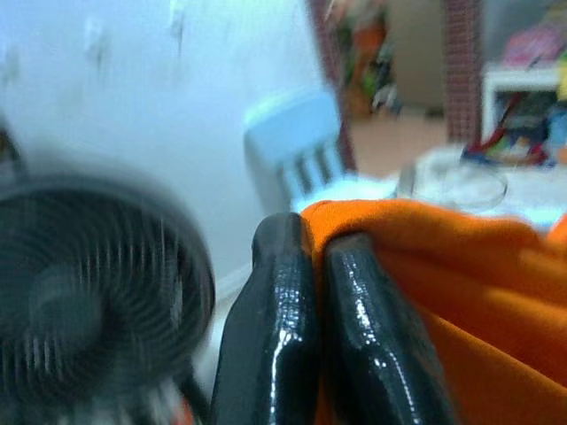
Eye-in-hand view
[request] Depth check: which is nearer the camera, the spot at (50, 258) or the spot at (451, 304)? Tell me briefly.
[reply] The spot at (451, 304) sits closer.
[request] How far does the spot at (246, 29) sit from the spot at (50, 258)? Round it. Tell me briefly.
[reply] Best guess: 102 centimeters.
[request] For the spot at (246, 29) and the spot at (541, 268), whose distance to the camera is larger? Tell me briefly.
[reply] The spot at (246, 29) is the more distant one.
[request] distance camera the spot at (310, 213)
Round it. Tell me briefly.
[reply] 9 centimeters.
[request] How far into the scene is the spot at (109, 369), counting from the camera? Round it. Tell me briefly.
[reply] 38 centimeters.
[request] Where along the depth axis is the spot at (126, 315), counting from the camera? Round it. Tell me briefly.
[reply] The spot at (126, 315) sits about 37 centimeters away.
